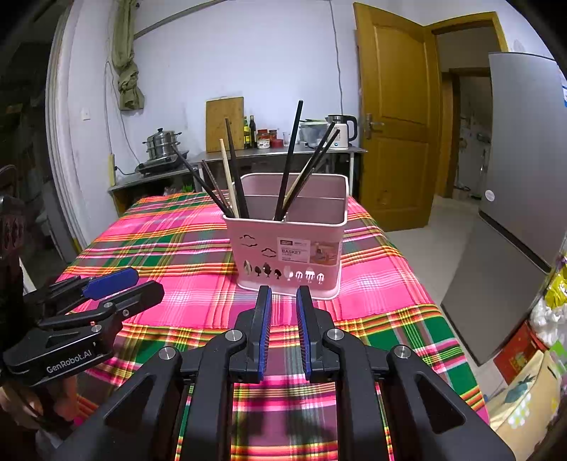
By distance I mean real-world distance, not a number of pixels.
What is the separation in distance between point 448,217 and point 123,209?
10.630ft

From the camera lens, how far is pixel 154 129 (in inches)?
57.04

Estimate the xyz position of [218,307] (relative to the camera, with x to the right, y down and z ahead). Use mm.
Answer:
(-83, 91, 269)

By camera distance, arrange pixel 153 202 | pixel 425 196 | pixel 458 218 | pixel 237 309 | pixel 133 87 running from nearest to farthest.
pixel 237 309, pixel 153 202, pixel 133 87, pixel 425 196, pixel 458 218

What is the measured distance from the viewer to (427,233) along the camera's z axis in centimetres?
172.5

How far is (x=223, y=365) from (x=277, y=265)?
21.0 centimetres

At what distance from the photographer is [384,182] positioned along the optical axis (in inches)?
60.24

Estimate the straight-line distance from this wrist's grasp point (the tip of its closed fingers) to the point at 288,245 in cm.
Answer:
12.5

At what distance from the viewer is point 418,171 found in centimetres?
151.9

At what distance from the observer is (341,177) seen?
278 millimetres

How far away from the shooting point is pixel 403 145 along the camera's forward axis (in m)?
1.394

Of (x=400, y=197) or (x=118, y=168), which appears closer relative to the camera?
(x=118, y=168)

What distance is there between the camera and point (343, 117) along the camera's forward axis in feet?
3.951

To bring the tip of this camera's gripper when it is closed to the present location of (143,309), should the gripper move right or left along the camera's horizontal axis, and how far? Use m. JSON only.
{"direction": "left", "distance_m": 0.098}

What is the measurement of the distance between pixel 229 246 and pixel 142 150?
68.76 inches

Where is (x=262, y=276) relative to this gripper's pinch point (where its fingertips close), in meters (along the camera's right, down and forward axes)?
(-0.026, 0.014, 0.160)

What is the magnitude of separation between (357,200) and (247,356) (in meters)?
1.699

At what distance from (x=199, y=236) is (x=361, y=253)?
31.8 cm

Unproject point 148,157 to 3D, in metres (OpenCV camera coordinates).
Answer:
(-1.158, -0.696, 1.550)

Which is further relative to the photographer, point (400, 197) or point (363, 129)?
point (400, 197)

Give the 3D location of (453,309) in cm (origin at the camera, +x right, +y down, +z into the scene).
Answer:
(96.4, 39.7, 89.2)

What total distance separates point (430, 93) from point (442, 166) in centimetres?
157.3

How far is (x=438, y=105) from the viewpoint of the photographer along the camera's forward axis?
4.020 ft

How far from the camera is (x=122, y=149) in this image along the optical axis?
1280 millimetres

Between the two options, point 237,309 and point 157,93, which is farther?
point 157,93

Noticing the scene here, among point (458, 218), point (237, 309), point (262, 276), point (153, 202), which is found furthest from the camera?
point (458, 218)

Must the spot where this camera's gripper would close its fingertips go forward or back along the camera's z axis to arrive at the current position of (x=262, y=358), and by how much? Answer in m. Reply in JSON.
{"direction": "back", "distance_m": 0.058}
